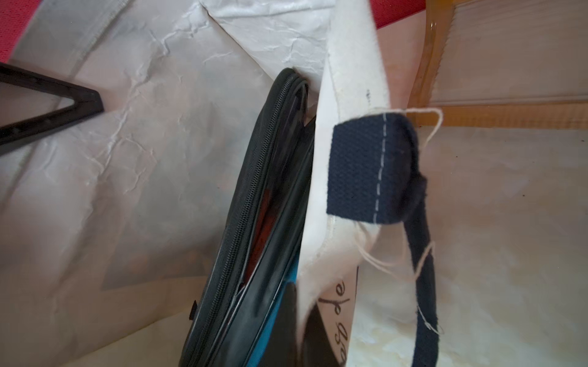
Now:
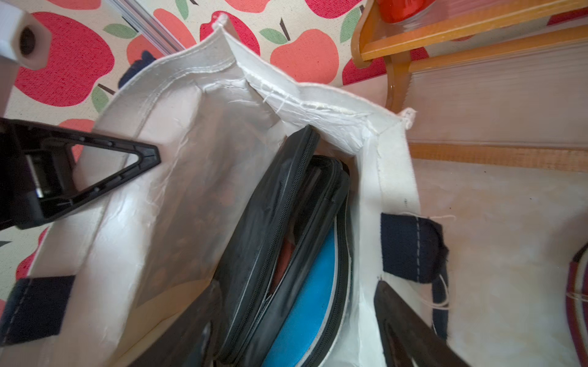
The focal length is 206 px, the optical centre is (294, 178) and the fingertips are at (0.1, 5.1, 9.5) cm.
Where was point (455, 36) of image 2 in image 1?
out of view
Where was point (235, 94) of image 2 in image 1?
[206, 46]
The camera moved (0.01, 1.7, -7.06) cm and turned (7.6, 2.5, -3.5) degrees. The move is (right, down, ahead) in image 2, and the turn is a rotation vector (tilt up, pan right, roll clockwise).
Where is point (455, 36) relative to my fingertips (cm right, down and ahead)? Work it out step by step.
Match in image 1: out of view, so can't triangulate
Depth: about 19.3 cm
Right of the camera: about 15.2 cm
Down from the camera: about -12.4 cm
Offset = (right, down, depth) - fingertips = (15.2, -12.4, 19.3) - (0.1, 5.1, 9.5) = (15.1, -17.5, 9.8) cm
If I closed now, would that point be between the fingertips? no
